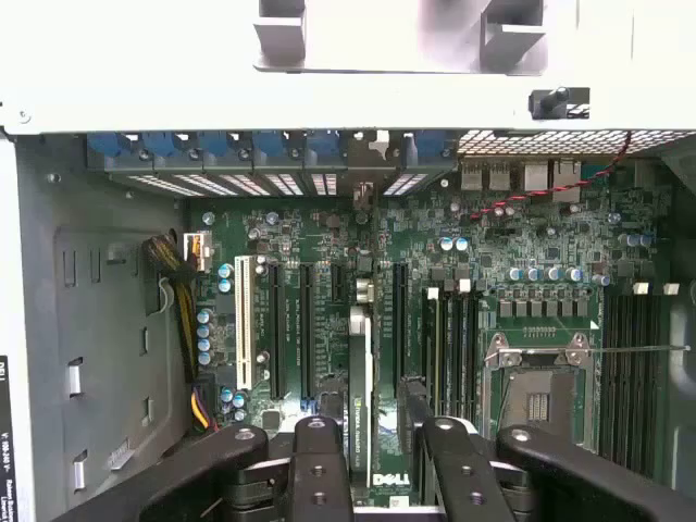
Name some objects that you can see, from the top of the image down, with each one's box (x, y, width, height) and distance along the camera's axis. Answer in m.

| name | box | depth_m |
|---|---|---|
| green motherboard | [189, 172, 483, 335] | 0.281 |
| black yellow cable bundle | [142, 235, 55, 148] | 0.211 |
| black RAM module | [422, 289, 27, 126] | 0.276 |
| black yellow cable bundle | [190, 388, 29, 44] | 0.251 |

